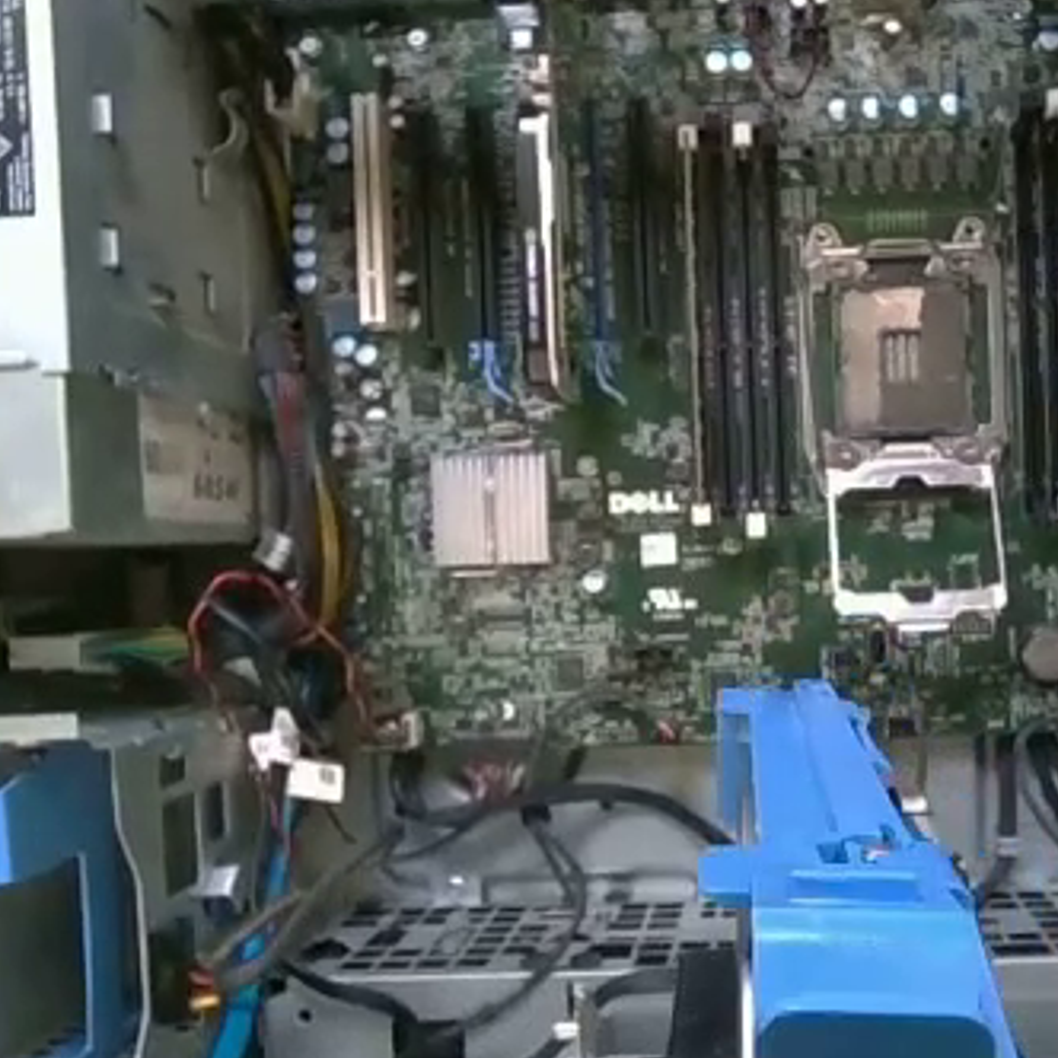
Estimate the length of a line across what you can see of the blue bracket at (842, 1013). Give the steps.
Real size ≈ 2.1 cm
Edge pixels: (754, 1028), (996, 989)
Size in pixels = √((996 − 754)² + (1028 − 989)²) = 245 px
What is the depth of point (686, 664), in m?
0.488
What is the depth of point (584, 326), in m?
0.477
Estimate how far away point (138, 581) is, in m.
0.459
